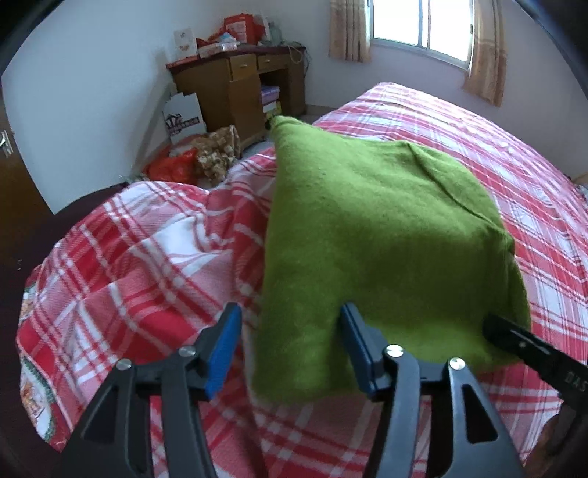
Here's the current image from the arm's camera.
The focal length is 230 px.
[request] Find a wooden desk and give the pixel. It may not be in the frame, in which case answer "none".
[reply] column 239, row 85
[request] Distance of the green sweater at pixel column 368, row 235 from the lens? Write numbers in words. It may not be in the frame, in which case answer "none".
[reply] Twelve centimetres.
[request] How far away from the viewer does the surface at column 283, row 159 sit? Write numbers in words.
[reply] Sixteen centimetres.
